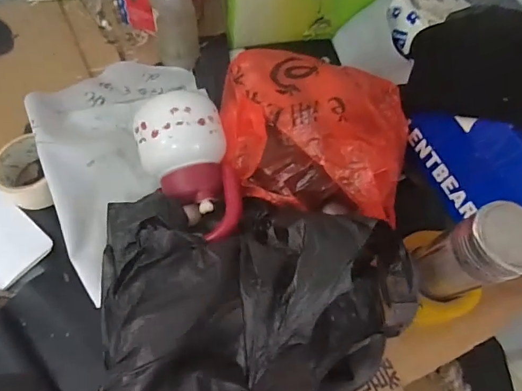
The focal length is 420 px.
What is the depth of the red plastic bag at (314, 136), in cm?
55.1
